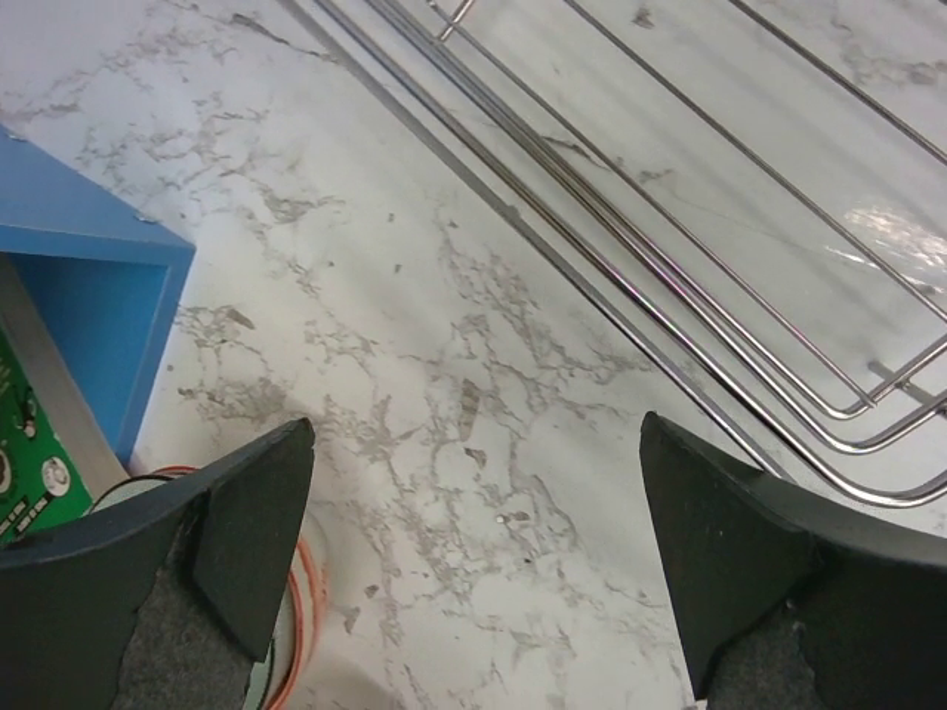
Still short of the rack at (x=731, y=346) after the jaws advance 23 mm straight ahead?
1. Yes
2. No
1.
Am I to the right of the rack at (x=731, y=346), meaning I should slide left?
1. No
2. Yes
1.
